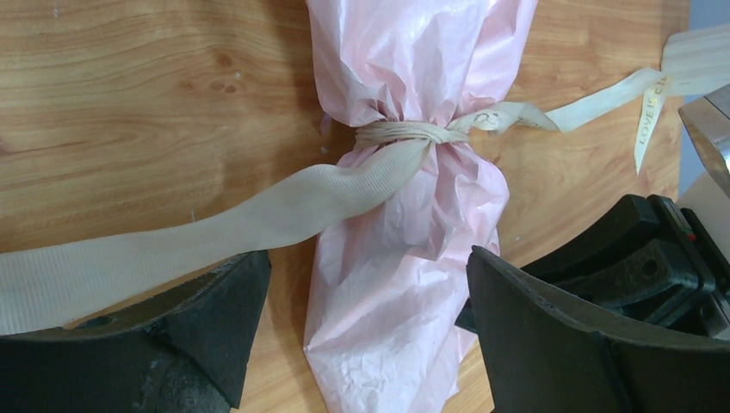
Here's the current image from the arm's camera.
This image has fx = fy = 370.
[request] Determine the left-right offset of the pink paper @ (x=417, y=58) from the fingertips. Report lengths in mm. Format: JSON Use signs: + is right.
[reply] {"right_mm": 18}
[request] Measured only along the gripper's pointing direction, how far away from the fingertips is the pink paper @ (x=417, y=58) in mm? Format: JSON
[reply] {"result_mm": 50}
